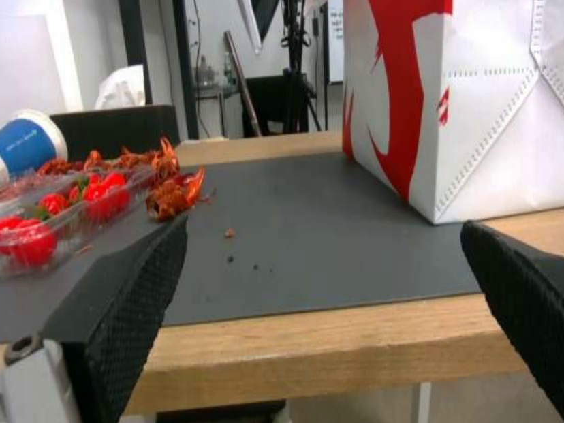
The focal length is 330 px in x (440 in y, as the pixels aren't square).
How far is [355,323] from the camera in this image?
0.610ft

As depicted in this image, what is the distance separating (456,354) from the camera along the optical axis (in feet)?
0.550

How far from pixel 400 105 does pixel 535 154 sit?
4.75 inches

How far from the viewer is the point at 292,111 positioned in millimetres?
2290

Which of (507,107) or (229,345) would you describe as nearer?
(229,345)

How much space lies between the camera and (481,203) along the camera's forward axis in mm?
282

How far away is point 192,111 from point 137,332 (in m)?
1.453

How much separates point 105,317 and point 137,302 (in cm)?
1.2

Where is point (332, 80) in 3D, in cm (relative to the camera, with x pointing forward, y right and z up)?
(255.6, 39.6, 76.4)

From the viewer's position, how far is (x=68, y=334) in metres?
0.072

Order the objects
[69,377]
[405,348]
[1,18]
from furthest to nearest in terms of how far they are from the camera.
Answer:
[1,18] > [405,348] > [69,377]

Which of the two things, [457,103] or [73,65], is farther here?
[73,65]

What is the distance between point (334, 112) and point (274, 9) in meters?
1.489

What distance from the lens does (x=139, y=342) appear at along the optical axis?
0.295 ft

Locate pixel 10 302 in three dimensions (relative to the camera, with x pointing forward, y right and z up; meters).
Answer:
(0.248, -0.198, -0.050)

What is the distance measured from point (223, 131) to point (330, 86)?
1109 millimetres

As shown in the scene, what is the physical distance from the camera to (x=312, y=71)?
2.640 m

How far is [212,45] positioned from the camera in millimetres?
2706

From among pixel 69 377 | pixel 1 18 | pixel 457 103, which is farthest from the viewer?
pixel 1 18

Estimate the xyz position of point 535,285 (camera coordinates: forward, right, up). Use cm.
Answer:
(8.3, 6.6, -1.4)

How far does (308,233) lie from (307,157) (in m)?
0.279

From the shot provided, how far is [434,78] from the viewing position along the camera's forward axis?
264 millimetres

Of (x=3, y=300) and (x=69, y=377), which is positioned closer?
(x=69, y=377)
